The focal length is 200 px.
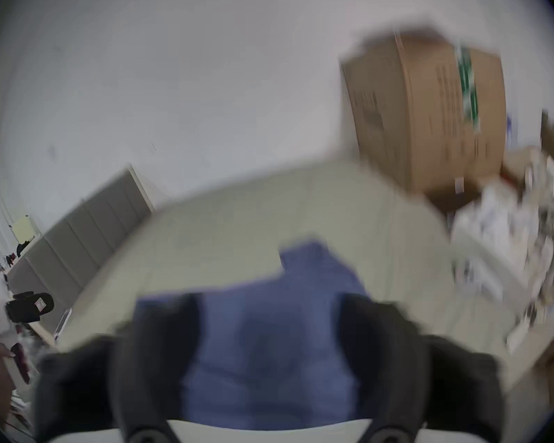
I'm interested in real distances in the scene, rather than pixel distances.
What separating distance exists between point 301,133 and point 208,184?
682 millimetres

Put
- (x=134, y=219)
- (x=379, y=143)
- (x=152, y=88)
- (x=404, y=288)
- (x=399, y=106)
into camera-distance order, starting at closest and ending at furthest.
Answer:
1. (x=404, y=288)
2. (x=399, y=106)
3. (x=379, y=143)
4. (x=152, y=88)
5. (x=134, y=219)

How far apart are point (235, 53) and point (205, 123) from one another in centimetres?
44.6

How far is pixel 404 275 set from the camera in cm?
38.4

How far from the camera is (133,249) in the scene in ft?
2.848

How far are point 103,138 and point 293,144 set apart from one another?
1.461 meters

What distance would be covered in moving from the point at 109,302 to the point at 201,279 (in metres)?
0.455

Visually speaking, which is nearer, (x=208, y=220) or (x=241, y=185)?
(x=208, y=220)

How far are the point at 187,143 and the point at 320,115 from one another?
32.27 inches

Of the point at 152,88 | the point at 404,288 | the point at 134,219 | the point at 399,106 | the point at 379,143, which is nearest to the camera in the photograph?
the point at 404,288

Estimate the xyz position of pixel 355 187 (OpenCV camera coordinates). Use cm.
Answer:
(32.1, -13.6, 75.5)

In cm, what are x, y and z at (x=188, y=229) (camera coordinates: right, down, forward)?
(-41.9, 4.1, 86.7)

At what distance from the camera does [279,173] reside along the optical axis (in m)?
1.123

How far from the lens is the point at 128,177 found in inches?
43.34

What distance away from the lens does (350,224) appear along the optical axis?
1.919 ft

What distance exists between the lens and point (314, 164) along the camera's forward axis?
42.88 inches

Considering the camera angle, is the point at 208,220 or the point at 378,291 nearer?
the point at 378,291

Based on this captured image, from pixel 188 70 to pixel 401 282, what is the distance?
4.405 ft

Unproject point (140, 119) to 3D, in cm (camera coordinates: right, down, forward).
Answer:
(-89.9, -67.0, 97.9)

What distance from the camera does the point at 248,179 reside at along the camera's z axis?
1193 millimetres

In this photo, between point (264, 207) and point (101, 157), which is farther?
point (101, 157)

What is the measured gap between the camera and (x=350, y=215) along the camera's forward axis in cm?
62.3

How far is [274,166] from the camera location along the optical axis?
1.156 metres
